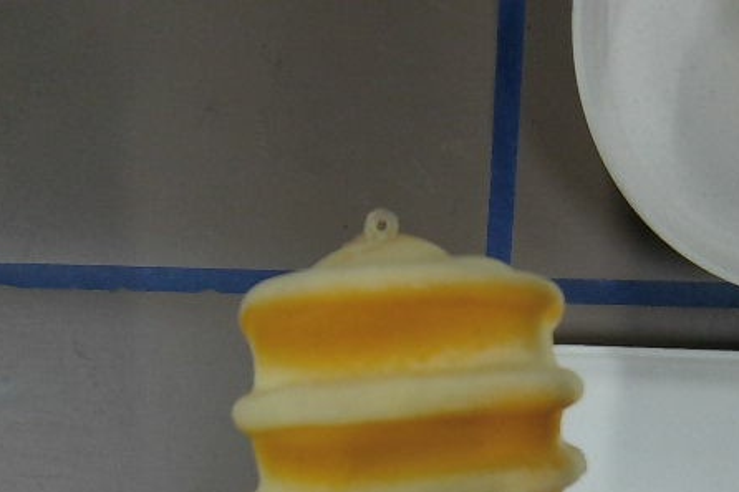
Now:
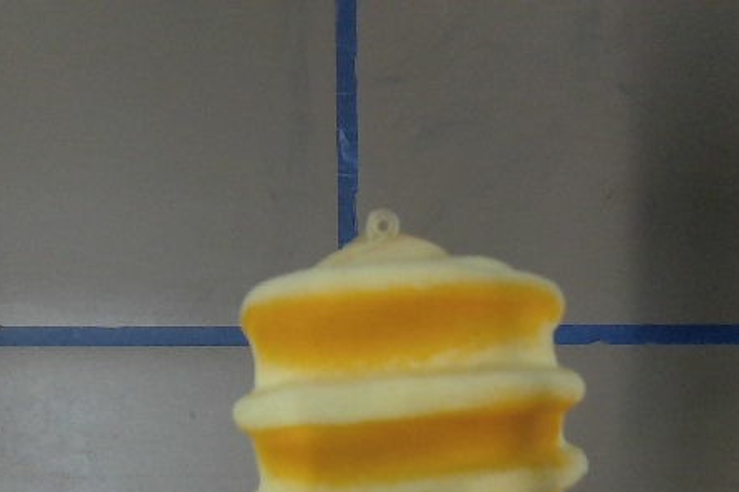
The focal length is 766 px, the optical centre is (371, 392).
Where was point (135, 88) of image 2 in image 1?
out of view
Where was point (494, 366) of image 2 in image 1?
moved
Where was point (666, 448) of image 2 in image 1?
hidden
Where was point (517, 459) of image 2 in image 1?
moved
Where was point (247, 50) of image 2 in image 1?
out of view
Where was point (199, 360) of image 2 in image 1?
out of view
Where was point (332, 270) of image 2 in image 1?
moved
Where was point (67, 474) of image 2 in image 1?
out of view
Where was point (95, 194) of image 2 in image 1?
out of view
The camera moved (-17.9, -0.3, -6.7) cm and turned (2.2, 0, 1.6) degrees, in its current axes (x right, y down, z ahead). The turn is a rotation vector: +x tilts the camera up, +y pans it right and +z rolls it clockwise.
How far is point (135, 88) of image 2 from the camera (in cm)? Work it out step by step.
Match in image 1: out of view, so can't triangulate
Estimated depth ≈ 36.2 cm
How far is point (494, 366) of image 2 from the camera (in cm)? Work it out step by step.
Match in image 1: it moved, so can't triangulate
Estimated depth ≈ 12.6 cm
